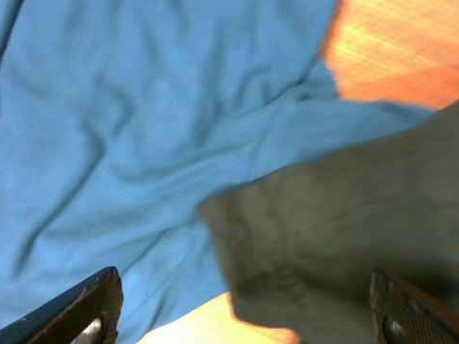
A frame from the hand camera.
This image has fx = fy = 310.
### How far ahead along the tool axis is the fabric at pixel [423, 204] from the TCP? No need to be exact.
124 millimeters

### Is the fabric at pixel [423, 204] sitting left or right of the fingertips?
right

